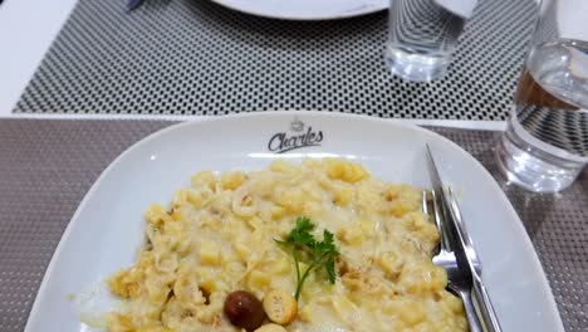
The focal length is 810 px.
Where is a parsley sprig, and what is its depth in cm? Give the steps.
Pixel: (310, 250)
Edge pixels: (299, 216), (332, 283)
Size in the image = sqrt((332 - 299)**2 + (283 - 216)**2) = 75 px
True size ~ 3.7 cm
Distance from the camera = focal length * true size / size in the image = 810 * 3.7 / 75 = 40.0 cm
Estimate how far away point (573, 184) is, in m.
0.472
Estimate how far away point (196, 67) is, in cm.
55.8
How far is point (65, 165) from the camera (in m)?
0.480
